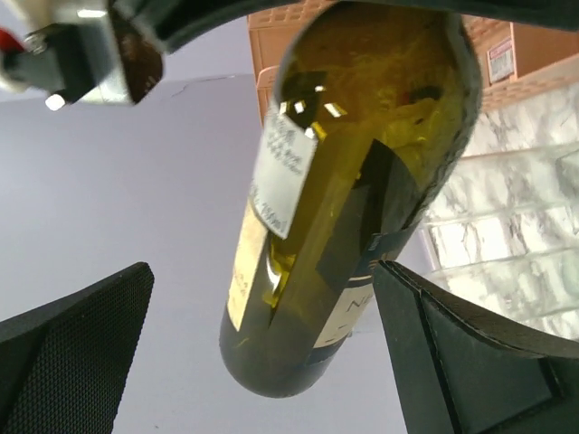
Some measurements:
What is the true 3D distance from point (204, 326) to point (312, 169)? 56.2 cm
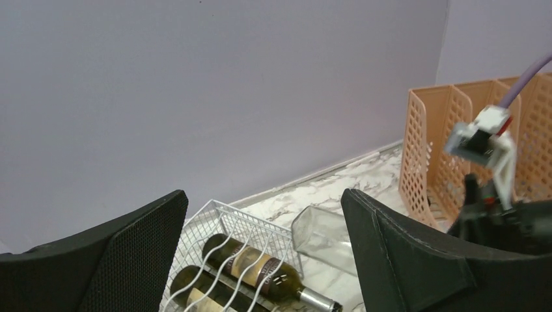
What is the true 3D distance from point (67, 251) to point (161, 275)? 5.3 cm
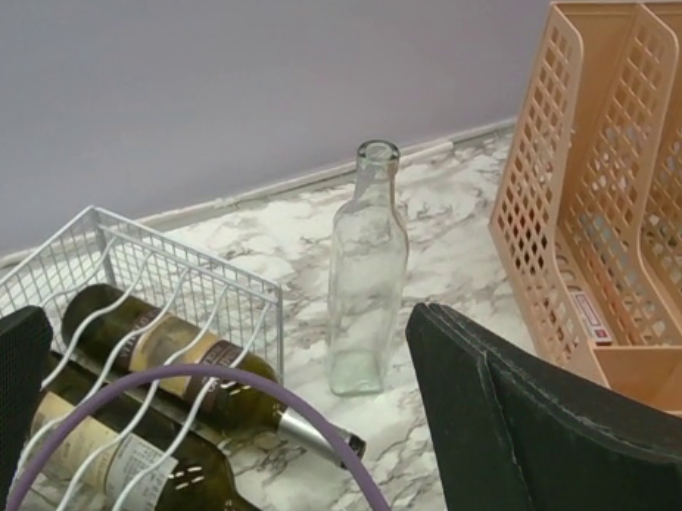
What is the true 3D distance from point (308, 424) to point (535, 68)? 41.1 cm
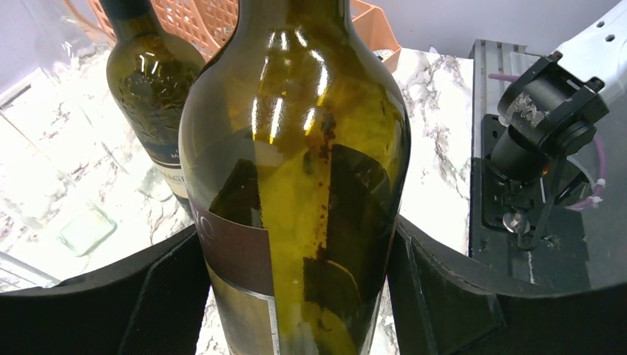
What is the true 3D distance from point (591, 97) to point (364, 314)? 31.3 cm
